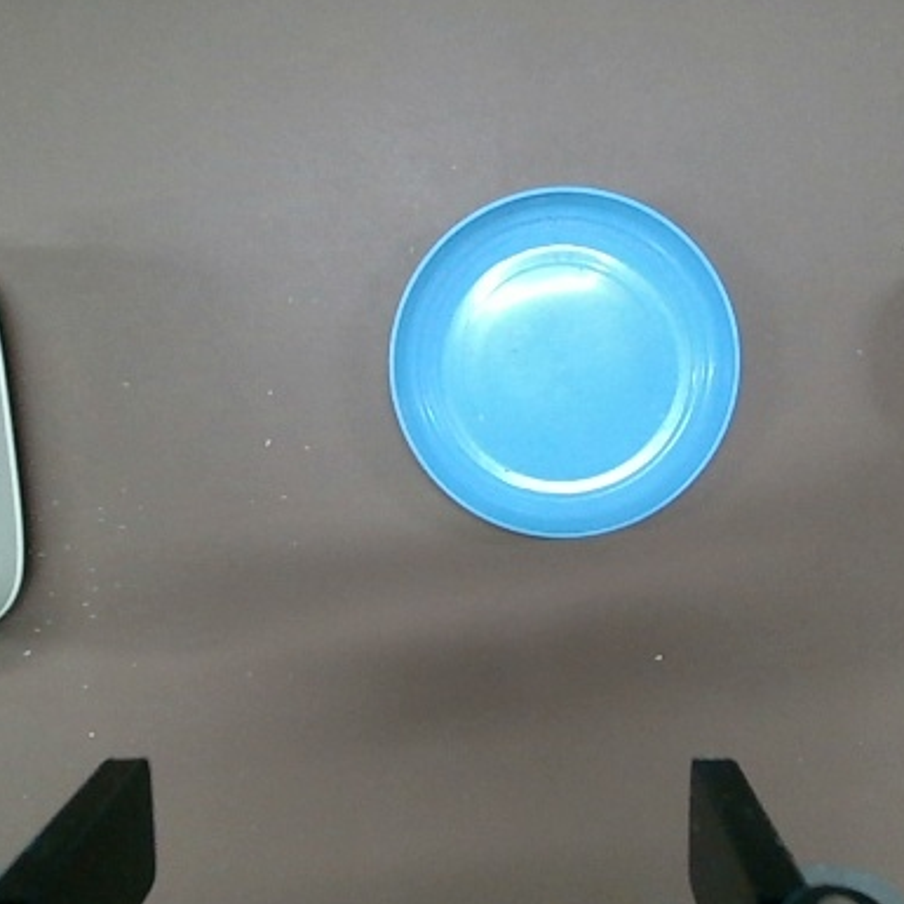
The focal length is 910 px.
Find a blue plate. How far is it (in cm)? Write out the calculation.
Position in the image: (564, 339)
Opposite edges: (390, 362), (738, 362)
Span in pixels = 738 − 390 = 348 px
Actual span ≈ 19.8 cm
Distance from the camera = focal length × actual span ÷ span in pixels = 910 × 19.8 ÷ 348 = 51.8 cm
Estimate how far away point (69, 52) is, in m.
0.520
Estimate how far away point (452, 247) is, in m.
0.513
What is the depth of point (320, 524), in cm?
54.9
